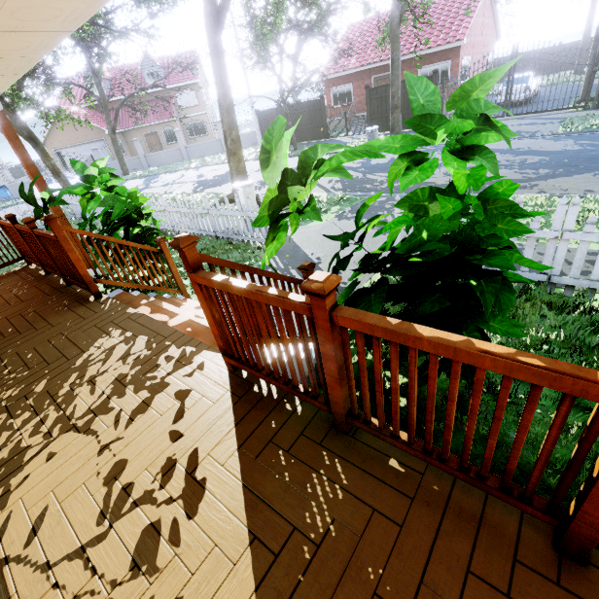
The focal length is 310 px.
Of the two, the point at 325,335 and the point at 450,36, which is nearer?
the point at 325,335

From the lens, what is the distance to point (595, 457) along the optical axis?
2.26 metres

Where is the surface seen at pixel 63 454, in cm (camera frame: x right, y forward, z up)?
(-166, 218, -109)

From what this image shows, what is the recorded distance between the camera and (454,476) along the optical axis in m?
1.52

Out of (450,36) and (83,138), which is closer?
(450,36)

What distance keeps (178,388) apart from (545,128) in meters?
16.3

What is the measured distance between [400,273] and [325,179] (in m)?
11.1

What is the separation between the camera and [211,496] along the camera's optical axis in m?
1.76

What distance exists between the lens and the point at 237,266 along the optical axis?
7.81 ft

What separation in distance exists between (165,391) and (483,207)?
8.60 feet

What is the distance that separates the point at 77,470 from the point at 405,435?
2118 mm

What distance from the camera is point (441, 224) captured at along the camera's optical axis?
200 cm

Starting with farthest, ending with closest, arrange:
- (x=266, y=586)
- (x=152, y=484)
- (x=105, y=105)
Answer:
(x=105, y=105) > (x=152, y=484) > (x=266, y=586)

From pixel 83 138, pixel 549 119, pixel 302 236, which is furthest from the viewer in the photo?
pixel 83 138

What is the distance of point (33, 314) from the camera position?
422 cm

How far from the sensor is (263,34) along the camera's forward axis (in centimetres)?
1137

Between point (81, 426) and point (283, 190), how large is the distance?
2357 mm

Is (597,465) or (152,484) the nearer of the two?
(597,465)

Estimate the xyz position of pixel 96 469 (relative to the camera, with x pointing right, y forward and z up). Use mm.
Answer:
(-1332, 2034, -1112)

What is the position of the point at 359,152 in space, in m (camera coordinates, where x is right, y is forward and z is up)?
(0.37, 1.94, 0.92)

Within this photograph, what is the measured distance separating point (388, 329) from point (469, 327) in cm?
125

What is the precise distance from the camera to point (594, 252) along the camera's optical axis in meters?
4.61

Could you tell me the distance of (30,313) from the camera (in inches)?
168
